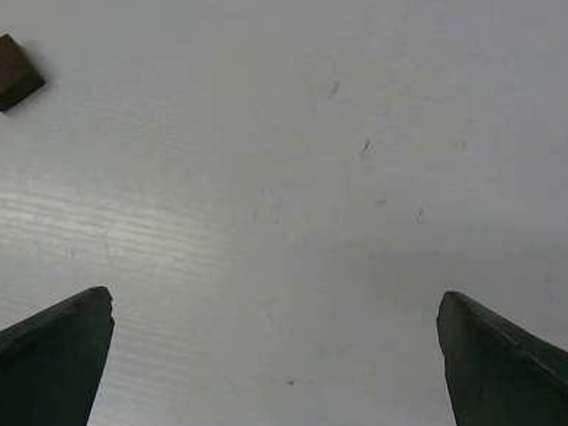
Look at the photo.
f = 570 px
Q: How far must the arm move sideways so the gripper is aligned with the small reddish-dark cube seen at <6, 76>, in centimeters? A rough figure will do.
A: 14 centimeters to the left.
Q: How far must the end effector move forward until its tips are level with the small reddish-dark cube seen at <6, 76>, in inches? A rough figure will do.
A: About 7 inches.
